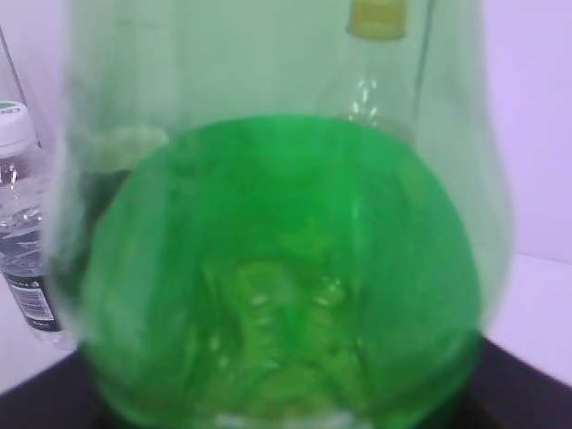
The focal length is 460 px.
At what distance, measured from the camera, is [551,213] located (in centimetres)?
40.2

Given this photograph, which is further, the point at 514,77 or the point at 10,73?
the point at 10,73

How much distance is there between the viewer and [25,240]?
28.2cm

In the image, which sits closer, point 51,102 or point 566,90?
point 566,90

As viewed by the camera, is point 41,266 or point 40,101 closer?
point 41,266

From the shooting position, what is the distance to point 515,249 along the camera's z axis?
1.441 feet

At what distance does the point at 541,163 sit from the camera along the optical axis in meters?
0.38

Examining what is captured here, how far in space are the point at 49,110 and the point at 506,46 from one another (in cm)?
45.3

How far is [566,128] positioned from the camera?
0.35 metres

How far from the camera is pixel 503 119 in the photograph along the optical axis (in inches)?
14.29

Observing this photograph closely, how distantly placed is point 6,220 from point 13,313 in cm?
16.6

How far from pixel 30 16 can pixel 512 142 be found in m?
0.45

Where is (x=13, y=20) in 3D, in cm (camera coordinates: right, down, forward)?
(-26.1, -18.6, 43.5)

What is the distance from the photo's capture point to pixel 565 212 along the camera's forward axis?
1.302 ft

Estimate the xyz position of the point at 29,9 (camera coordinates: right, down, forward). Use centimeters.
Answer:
(-23.9, -19.1, 42.3)

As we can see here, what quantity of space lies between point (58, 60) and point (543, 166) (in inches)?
18.05

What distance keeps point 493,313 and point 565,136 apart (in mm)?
154

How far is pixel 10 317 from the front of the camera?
395 mm

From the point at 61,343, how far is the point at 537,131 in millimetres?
409

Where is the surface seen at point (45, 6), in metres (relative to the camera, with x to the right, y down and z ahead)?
(-0.221, -0.191, 0.416)

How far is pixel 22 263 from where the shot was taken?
292 mm
